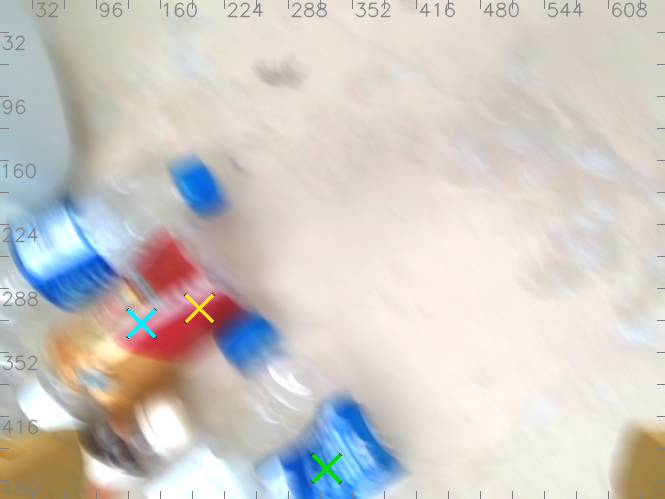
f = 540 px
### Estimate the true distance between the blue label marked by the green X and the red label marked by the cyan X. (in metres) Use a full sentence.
As the crow flies, the blue label marked by the green X to the red label marked by the cyan X is 0.116 m.

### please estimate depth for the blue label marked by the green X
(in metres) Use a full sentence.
The blue label marked by the green X sits 0.244 m from the camera.

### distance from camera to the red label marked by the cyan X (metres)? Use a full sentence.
Seen from the camera, the red label marked by the cyan X lies at a depth of 0.272 m.

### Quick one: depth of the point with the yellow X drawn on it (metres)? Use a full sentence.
The point with the yellow X drawn on it lies at roughly 0.276 m from the camera.

